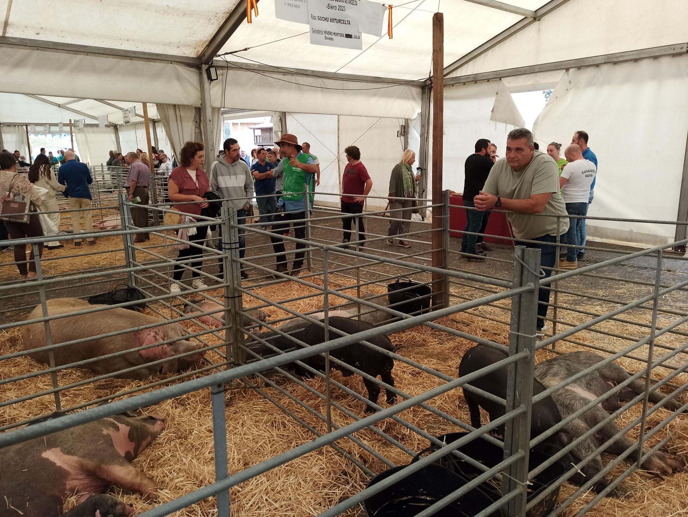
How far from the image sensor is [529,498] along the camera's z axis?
6.53 ft

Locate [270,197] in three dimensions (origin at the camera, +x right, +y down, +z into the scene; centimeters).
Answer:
(-130, -107, 852)

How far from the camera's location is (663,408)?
3389mm

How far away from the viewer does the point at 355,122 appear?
45.7 feet

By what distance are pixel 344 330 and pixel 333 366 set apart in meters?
0.54

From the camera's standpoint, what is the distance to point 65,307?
4613mm

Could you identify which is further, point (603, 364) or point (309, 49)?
point (309, 49)

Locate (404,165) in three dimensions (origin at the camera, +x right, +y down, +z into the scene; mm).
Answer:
(1059, -1622, 8453)

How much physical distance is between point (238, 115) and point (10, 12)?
12772 millimetres

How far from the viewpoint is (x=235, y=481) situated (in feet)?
3.89

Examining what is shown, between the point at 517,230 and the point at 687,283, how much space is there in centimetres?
168

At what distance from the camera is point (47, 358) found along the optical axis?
4.15 meters

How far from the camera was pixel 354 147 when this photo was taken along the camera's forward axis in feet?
24.5

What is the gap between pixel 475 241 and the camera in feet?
24.8

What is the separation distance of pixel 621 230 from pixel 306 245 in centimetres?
595

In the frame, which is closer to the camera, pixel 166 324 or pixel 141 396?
pixel 141 396

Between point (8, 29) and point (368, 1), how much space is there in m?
4.76

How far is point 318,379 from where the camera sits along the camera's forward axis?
12.8 feet

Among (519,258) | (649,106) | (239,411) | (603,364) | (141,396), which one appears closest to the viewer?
(141,396)

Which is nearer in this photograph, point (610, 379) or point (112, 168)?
point (610, 379)

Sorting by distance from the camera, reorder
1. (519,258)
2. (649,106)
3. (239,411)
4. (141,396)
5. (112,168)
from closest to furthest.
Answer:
(141,396), (519,258), (239,411), (649,106), (112,168)

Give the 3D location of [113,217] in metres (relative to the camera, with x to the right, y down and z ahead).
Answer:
(-5.84, -1.03, 12.30)

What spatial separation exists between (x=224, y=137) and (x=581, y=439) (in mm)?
22910
